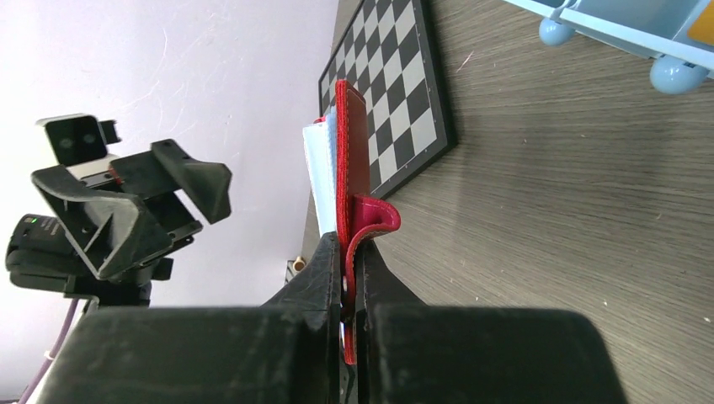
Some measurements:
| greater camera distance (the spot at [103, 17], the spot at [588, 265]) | the spot at [103, 17] |
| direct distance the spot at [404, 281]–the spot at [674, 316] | 9.8 inches |
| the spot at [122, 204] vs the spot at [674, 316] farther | the spot at [122, 204] |
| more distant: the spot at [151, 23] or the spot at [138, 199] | the spot at [151, 23] |
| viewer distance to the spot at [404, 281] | 15.8 inches |
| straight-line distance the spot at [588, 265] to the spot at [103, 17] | 30.6 inches |
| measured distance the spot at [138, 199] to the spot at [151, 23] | 21.7 inches |
